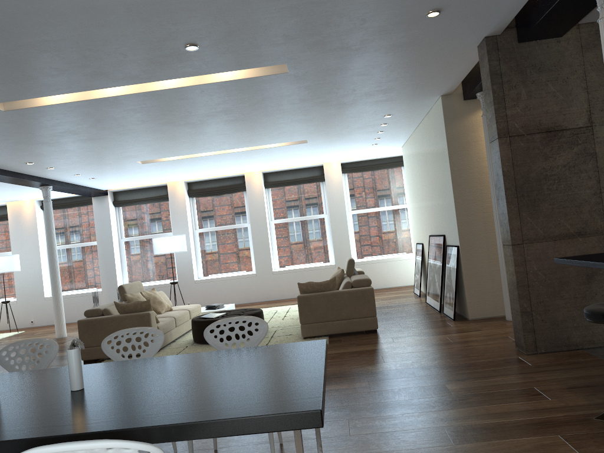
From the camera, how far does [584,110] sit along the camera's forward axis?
191 inches

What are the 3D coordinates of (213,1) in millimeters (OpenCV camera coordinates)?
(-611, -1550, 3602)

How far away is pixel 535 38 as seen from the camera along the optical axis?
4.83m

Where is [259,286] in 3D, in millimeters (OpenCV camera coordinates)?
(-987, 1382, 12076)

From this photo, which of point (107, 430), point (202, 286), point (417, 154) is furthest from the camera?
point (202, 286)

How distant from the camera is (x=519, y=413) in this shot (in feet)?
11.2

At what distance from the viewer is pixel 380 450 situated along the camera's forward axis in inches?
122

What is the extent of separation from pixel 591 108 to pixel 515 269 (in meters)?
1.65

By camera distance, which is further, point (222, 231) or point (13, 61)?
point (222, 231)

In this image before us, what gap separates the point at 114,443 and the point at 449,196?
20.9 ft

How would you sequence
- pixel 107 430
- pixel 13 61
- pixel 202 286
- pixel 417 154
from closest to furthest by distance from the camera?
pixel 107 430
pixel 13 61
pixel 417 154
pixel 202 286

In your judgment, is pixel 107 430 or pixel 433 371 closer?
pixel 107 430

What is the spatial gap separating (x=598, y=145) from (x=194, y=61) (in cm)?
378

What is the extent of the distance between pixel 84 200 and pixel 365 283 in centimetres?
845

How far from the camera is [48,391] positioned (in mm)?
2425

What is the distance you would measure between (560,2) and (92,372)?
4197 mm

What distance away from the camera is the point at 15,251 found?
1245cm

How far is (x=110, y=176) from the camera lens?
33.8 ft

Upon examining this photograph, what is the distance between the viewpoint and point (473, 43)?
5.08 meters

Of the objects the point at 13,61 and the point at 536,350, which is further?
the point at 536,350

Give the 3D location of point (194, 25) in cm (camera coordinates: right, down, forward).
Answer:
(-81, -152, 395)

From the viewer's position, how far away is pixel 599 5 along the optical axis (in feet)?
12.2

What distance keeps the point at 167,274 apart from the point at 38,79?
8289 millimetres
